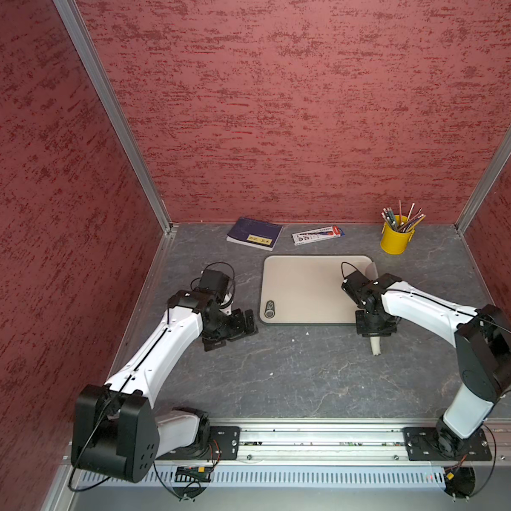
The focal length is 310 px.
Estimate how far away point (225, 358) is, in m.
0.891
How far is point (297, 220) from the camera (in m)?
1.263
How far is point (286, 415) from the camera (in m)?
0.800
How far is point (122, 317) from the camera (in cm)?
97.3
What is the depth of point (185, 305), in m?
0.579
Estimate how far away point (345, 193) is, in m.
1.151
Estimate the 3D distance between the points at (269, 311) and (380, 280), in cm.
43.0
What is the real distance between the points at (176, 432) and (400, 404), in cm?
55.6
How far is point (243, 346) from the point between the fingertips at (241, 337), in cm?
10.2
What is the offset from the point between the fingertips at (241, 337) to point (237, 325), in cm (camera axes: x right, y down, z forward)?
0.7, -5.3, -8.8
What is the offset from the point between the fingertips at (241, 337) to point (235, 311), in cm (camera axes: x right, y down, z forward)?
-0.1, -8.3, -7.1
